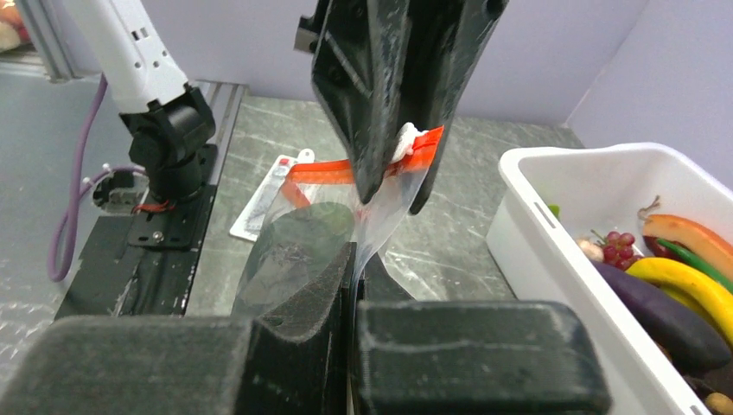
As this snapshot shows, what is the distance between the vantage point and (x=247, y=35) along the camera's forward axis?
0.653 meters

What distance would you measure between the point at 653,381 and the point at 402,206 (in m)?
0.297

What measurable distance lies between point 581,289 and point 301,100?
589 mm

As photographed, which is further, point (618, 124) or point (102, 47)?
point (618, 124)

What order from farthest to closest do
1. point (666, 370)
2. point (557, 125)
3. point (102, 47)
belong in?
point (557, 125)
point (102, 47)
point (666, 370)

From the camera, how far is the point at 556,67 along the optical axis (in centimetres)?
75.9

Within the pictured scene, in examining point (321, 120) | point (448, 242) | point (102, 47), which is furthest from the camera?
point (321, 120)

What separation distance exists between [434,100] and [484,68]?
0.679 m

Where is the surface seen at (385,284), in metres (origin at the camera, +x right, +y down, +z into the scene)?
(0.003, 0.021, 0.101)

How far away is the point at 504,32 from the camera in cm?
69.5

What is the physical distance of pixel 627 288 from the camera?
43.2cm

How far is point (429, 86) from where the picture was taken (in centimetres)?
14.1

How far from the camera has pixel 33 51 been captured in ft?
2.229

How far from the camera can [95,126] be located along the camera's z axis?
56.7cm

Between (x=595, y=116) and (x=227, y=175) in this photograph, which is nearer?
(x=227, y=175)

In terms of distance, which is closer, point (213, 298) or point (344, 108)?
point (344, 108)

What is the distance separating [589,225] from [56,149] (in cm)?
80.2

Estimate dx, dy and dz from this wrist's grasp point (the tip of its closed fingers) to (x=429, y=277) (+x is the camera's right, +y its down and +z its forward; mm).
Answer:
(79, 74, 341)

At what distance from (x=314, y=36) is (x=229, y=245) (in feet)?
1.165

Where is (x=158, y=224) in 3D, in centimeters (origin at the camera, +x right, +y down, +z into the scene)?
(-26.5, 2.3, 46.1)

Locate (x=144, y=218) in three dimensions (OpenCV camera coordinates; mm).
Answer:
(-284, 16, 462)

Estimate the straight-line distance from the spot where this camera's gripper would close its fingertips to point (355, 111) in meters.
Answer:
0.060

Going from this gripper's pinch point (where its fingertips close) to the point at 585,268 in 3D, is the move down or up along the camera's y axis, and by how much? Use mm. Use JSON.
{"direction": "down", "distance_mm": 40}

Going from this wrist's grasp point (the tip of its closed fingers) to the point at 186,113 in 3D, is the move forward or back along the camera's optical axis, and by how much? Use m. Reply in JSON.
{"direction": "forward", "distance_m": 0.263}

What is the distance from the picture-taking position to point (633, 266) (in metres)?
0.488

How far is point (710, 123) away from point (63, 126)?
0.979 metres

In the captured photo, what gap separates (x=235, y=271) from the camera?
0.446 metres
